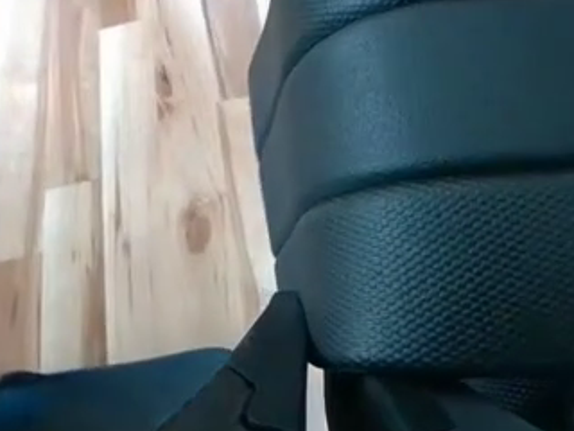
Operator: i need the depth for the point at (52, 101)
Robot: 458 millimetres
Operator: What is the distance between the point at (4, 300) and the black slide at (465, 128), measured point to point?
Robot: 382 millimetres
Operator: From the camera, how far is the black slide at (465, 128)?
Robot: 81 millimetres
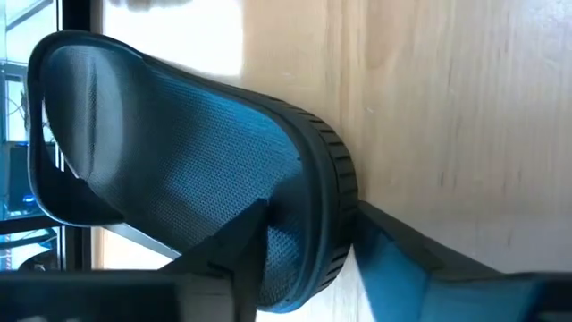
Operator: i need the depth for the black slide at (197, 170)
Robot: 125 millimetres
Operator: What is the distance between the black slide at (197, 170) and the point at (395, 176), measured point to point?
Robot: 80 millimetres
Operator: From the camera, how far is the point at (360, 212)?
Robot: 94 millimetres
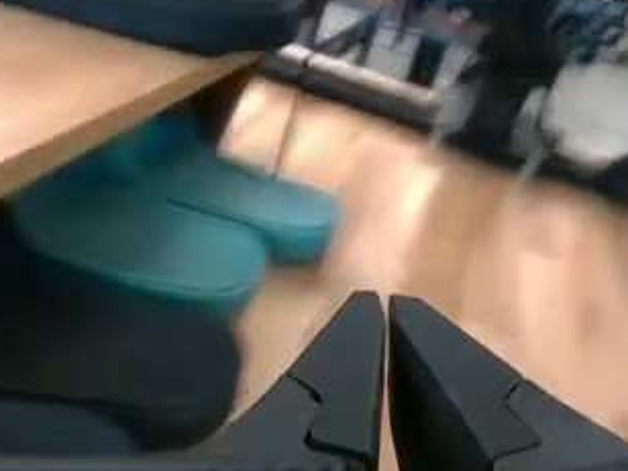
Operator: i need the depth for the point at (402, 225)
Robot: 543 millimetres
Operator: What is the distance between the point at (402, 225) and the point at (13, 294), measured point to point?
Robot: 314 millimetres
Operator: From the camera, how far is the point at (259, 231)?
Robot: 438 millimetres
